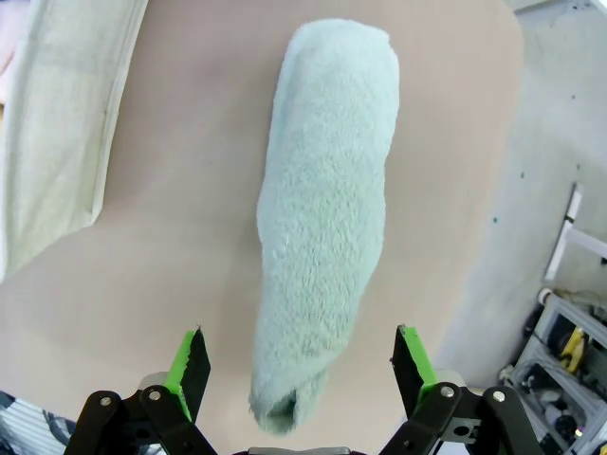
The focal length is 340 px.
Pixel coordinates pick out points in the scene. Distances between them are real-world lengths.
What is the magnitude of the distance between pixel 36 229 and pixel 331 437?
1.297 feet

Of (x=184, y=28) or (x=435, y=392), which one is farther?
(x=184, y=28)

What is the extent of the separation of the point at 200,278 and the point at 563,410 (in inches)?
83.99

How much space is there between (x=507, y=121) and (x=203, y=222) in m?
0.30

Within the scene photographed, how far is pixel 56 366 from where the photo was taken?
315mm

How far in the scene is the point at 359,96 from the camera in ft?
0.64

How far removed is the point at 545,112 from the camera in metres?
1.22

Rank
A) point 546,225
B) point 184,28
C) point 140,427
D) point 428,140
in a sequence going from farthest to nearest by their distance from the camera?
point 546,225, point 428,140, point 184,28, point 140,427

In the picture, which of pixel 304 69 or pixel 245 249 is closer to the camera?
pixel 304 69

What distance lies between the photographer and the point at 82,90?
17.7 centimetres

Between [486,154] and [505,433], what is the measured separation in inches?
11.25

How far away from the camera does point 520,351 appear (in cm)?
162.0

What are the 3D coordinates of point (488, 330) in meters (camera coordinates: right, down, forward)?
(0.932, 0.478, 1.528)

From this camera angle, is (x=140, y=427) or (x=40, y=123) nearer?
(x=140, y=427)

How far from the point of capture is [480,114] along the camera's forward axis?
28.1cm

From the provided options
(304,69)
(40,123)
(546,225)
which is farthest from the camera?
(546,225)

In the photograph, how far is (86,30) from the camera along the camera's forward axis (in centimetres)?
15.4

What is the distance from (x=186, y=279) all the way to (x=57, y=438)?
0.60 metres

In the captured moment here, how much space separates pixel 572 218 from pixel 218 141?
5.918 feet

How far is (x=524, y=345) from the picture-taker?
1609mm

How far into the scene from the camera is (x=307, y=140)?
0.16 meters

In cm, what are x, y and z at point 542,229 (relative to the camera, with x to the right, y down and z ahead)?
(115.6, -2.9, 139.3)

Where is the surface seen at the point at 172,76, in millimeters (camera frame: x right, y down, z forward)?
(-107, -129, 244)
